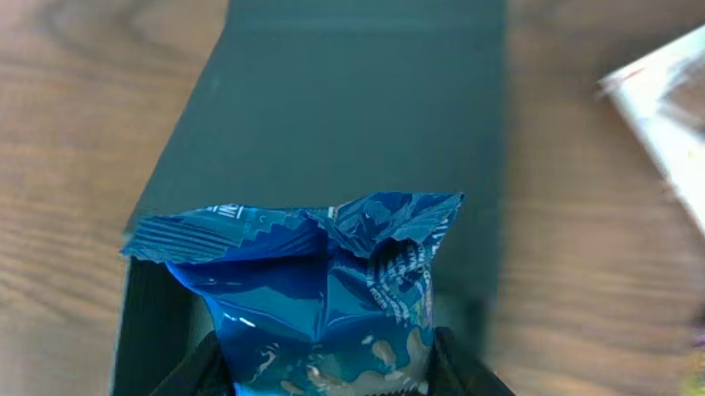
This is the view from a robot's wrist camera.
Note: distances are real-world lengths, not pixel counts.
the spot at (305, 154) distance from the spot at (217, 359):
22 centimetres
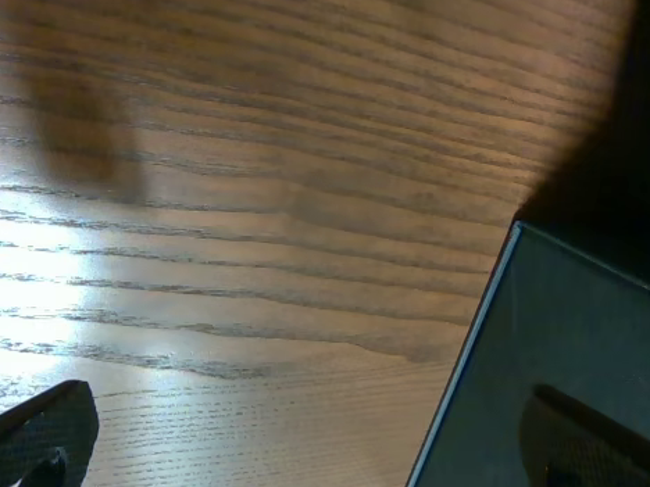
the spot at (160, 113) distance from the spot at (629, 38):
17 centimetres
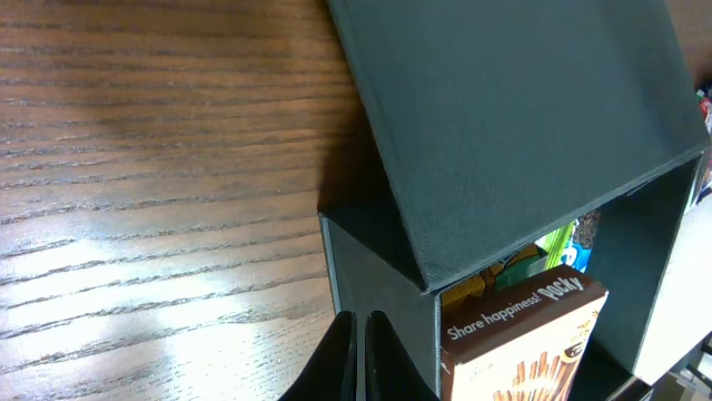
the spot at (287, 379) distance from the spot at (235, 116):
15 centimetres
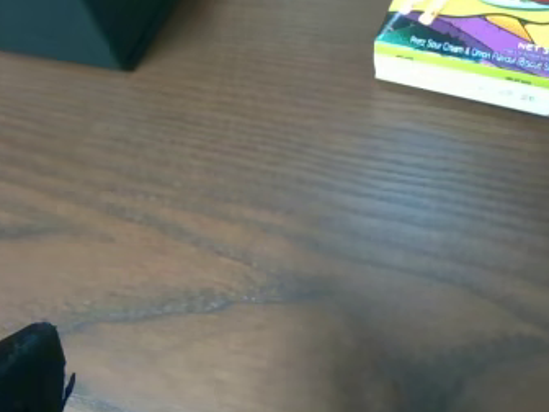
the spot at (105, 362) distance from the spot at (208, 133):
10 centimetres
